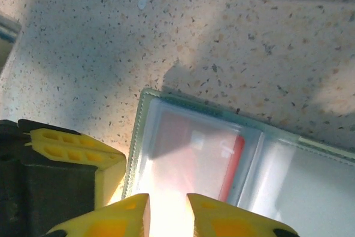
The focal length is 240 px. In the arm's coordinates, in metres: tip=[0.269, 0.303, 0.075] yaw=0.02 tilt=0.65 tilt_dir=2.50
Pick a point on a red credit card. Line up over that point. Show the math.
Red credit card: pixel (235, 162)
Going straight down, the gripper lands at: (213, 171)
Gap right in the picture ≈ 0.012 m
Gap up in the picture ≈ 0.007 m
Picture right, in the arm's axes = (cos(yaw), sin(yaw)) = (cos(0.02), sin(0.02)) = (1.000, 0.020)
Picture up, in the arm's axes = (-sin(yaw), cos(yaw)) = (-0.020, 1.000)
Move = gap right * picture right + gap up * picture up = 0.012 * (1.000, 0.020) + 0.007 * (-0.020, 1.000) = (0.012, 0.007) m
New position = tip + move = (0.269, 0.303) + (0.012, 0.007) = (0.281, 0.310) m
Length of the move = sqrt(0.012^2 + 0.007^2) = 0.014 m
Lined up to begin with (within 0.02 m)? 0.014 < 0.02, so yes
